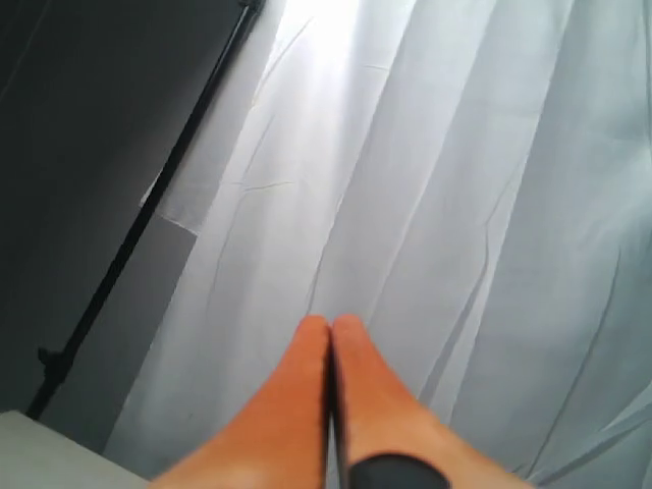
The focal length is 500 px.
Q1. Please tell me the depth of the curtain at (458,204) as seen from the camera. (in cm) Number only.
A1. 66.4

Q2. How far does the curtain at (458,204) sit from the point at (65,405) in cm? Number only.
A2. 62.7

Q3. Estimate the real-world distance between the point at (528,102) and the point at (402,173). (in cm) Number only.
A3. 18.6

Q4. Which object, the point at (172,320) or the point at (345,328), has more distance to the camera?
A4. point at (172,320)

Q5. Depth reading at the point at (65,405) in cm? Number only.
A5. 73.3

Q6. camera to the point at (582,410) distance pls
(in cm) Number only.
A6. 63.3

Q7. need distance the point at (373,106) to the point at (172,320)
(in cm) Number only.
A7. 41.1

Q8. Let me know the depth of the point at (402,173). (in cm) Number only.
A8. 68.0

